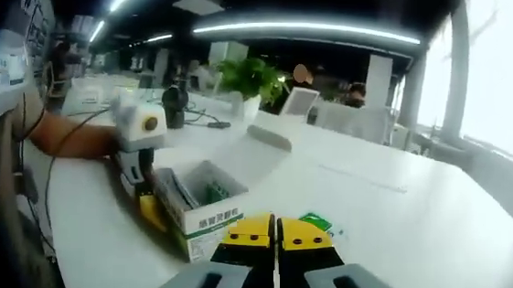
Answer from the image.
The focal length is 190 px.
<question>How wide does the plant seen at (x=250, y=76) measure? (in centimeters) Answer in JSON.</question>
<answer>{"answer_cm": 20}</answer>
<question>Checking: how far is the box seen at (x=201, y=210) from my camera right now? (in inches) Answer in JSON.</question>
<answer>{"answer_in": 6}</answer>
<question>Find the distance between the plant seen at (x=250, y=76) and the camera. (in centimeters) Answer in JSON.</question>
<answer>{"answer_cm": 86}</answer>
